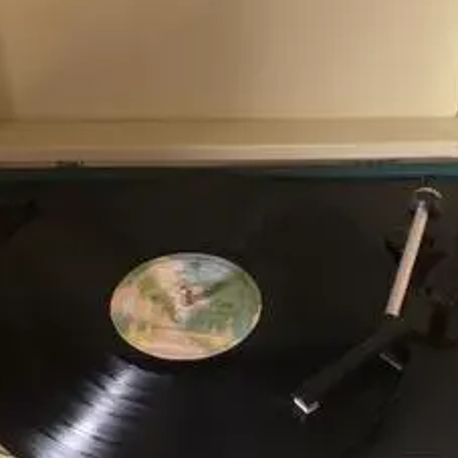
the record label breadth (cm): 10.4
